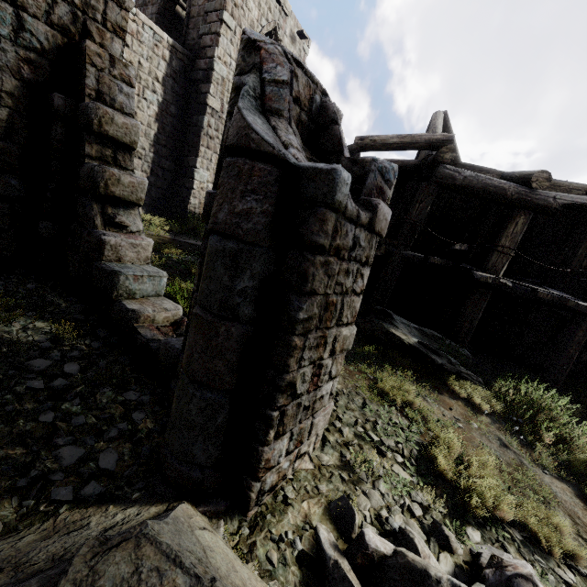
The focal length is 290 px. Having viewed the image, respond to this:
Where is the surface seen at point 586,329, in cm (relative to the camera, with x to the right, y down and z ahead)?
(700, 87, 701)

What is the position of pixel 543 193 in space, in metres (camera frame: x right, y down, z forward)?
(5.90, -2.37, 6.93)

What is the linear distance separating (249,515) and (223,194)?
2.74m

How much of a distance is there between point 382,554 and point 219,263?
9.09 feet

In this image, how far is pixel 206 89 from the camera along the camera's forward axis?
11.6 metres

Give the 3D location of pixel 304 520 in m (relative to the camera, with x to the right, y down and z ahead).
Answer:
(0.11, 2.11, 2.72)

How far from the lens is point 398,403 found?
4941 millimetres

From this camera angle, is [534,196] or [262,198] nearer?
[262,198]

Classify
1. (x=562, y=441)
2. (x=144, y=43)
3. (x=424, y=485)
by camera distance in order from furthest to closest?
(x=144, y=43) > (x=562, y=441) > (x=424, y=485)

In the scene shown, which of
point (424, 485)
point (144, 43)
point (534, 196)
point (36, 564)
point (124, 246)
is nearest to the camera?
point (36, 564)

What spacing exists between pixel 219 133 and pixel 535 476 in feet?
47.2

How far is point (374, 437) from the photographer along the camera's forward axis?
4.00 meters

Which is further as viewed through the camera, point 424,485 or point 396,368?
point 396,368

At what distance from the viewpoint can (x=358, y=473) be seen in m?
3.42

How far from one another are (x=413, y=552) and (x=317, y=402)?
57.7 inches

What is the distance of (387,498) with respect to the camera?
3.23 m

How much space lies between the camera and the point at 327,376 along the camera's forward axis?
10.3 feet

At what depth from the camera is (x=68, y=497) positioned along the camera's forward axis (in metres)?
2.26

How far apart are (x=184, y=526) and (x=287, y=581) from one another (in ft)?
3.30

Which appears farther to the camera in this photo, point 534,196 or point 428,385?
point 534,196

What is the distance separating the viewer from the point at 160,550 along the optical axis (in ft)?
5.17

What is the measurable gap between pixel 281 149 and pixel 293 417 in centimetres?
229

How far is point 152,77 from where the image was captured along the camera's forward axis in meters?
10.9
